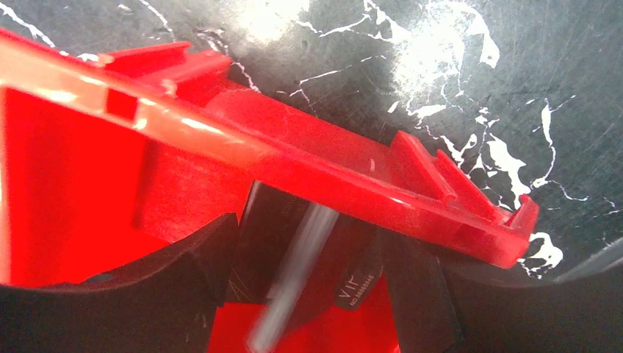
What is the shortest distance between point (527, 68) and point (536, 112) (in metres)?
0.022

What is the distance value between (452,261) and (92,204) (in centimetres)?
13.6

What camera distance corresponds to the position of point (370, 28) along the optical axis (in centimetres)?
13.1

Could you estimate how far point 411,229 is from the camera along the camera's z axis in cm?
8.8

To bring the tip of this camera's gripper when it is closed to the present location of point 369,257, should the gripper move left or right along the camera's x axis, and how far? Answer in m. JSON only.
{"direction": "right", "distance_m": 0.032}

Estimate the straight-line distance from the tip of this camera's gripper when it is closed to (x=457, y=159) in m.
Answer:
0.079

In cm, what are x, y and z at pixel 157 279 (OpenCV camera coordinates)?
(-3.6, 2.3, 7.5)

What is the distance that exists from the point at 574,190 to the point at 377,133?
0.353 feet

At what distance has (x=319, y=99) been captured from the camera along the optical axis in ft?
0.475

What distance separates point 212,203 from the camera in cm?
17.0

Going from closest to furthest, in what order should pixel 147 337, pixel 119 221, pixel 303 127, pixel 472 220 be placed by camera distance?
pixel 147 337 < pixel 472 220 < pixel 303 127 < pixel 119 221

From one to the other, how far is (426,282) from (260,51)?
11.1cm

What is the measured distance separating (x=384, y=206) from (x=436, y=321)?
33 mm

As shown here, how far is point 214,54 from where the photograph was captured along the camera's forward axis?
0.444 feet

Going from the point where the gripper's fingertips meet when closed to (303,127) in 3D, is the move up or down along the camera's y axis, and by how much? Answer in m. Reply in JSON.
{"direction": "up", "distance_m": 0.039}

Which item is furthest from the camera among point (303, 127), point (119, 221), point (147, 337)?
point (119, 221)

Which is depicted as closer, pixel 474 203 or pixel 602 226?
pixel 474 203

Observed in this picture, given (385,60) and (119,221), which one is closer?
(385,60)

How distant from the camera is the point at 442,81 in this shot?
0.140 metres

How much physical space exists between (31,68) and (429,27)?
131mm

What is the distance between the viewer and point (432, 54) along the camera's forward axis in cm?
13.5

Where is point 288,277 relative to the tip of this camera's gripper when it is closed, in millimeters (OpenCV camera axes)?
(-9, 25, -7)

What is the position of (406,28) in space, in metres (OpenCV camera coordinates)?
(0.039, -0.062, 0.131)

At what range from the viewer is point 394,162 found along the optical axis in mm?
134

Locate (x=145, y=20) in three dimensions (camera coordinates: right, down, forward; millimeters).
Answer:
(-70, -67, 132)

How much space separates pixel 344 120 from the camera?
0.488 feet

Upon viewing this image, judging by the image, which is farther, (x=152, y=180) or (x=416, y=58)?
(x=152, y=180)
